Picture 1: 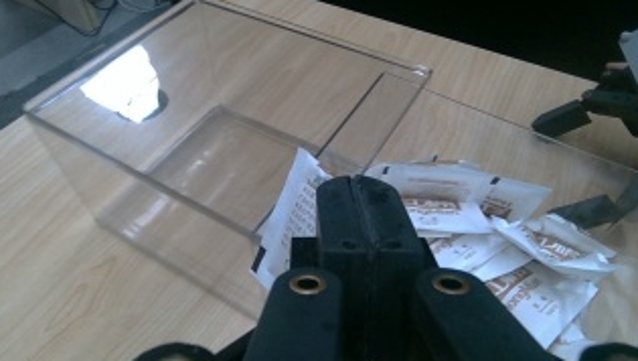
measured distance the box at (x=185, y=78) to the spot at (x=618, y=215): 0.317 m
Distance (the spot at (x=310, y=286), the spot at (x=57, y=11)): 1.796 m
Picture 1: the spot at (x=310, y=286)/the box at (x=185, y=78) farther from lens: The box at (x=185, y=78)
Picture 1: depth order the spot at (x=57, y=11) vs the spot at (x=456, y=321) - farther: The spot at (x=57, y=11)
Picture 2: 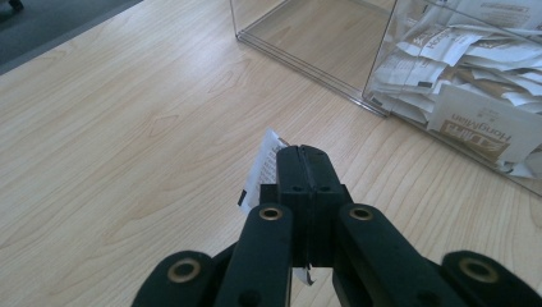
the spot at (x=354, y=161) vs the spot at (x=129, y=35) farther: The spot at (x=129, y=35)
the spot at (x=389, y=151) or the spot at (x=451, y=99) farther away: The spot at (x=389, y=151)
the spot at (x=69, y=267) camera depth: 0.184 m
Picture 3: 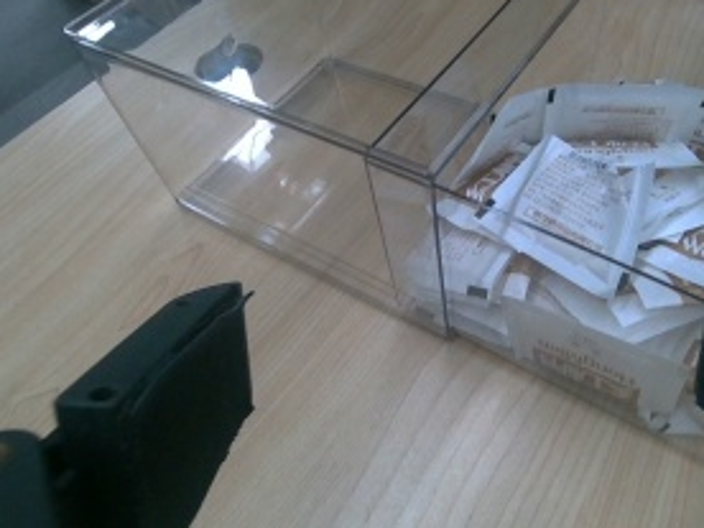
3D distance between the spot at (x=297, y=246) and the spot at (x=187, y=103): 0.089 m
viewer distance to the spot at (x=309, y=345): 0.268 m
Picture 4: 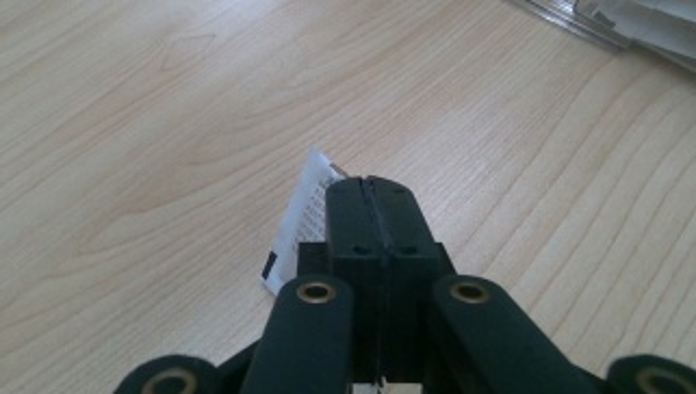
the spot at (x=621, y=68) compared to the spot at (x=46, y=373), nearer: The spot at (x=46, y=373)
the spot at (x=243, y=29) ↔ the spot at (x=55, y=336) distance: 0.156 m
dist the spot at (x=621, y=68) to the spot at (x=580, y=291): 0.112 m
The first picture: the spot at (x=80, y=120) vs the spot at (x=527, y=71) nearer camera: The spot at (x=80, y=120)
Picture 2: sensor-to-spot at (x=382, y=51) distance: 0.223 m
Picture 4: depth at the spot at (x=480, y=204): 0.181 m
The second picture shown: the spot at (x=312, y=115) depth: 0.251 m
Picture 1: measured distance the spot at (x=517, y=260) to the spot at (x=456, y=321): 0.201 m
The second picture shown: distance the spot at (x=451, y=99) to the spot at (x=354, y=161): 0.082 m
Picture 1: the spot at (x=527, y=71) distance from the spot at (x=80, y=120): 0.414 m
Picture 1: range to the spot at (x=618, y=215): 0.262 m
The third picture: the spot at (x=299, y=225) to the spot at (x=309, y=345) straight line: 0.057 m
